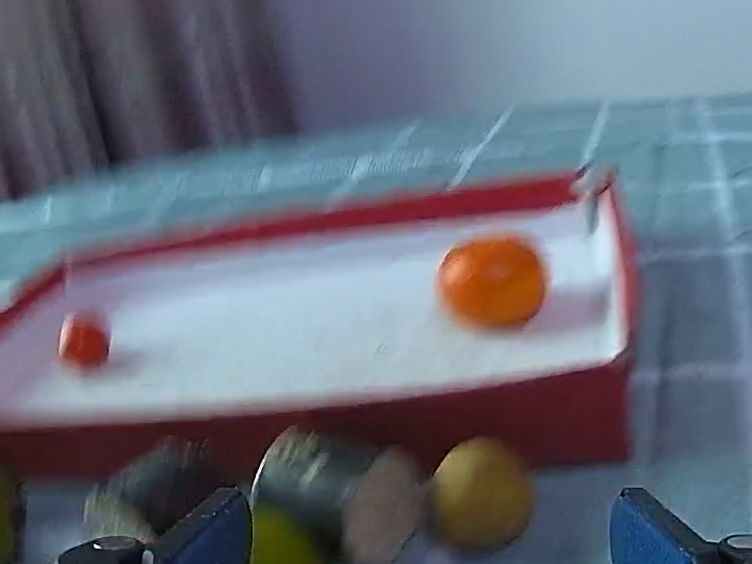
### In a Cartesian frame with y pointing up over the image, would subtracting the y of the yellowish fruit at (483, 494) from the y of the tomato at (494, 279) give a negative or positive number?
positive

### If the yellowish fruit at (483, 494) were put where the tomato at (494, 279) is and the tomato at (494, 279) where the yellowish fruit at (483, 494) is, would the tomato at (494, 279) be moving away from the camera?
no

